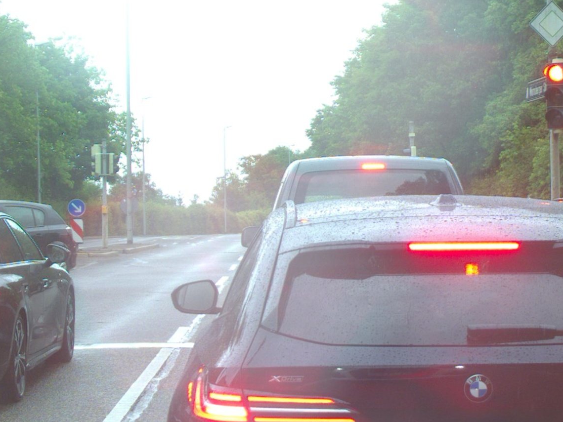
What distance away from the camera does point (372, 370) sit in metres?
4.85

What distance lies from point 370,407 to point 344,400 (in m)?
0.08

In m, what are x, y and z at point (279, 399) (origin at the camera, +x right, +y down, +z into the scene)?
(-0.01, 0.53, 4.82)

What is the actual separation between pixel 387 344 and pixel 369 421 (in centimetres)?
24

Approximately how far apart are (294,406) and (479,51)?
61.5 metres

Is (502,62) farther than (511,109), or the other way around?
(502,62)

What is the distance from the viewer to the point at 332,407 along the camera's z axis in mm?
4865

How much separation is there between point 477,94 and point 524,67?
205 cm

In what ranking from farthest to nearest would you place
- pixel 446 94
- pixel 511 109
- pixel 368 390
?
pixel 446 94 → pixel 511 109 → pixel 368 390

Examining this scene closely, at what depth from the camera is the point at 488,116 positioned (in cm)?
6621

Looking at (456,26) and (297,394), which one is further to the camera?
(456,26)

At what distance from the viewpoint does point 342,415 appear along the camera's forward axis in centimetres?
489

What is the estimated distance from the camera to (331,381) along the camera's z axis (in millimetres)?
4825

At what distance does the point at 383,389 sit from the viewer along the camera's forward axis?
481 cm

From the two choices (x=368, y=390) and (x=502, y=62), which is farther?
(x=502, y=62)

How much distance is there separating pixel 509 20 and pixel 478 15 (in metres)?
5.35

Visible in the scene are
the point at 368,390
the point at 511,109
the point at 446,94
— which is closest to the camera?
the point at 368,390

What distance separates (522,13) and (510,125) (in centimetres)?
593

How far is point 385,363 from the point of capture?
4858 millimetres

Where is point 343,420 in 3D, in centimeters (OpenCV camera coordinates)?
(18, 59, 476)

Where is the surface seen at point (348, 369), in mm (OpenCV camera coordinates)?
(192, 455, 4879)

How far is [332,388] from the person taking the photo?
483 cm

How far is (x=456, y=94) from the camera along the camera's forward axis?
65413mm
